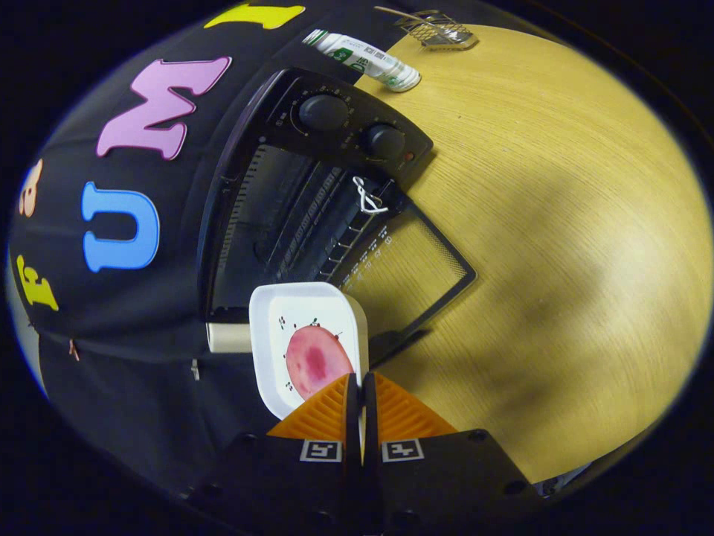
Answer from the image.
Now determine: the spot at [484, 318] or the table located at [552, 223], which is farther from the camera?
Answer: The spot at [484, 318] is further away.
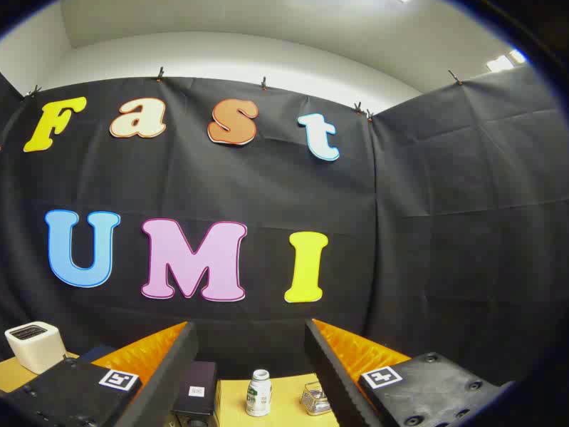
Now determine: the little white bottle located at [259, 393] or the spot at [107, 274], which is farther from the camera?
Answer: The spot at [107, 274] is further away.
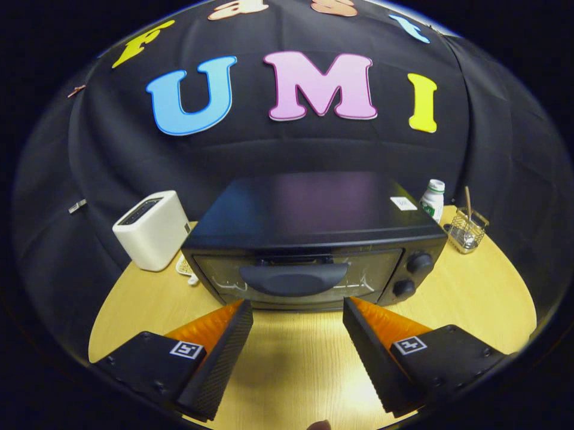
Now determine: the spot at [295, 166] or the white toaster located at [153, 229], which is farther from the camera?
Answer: The spot at [295, 166] is further away.
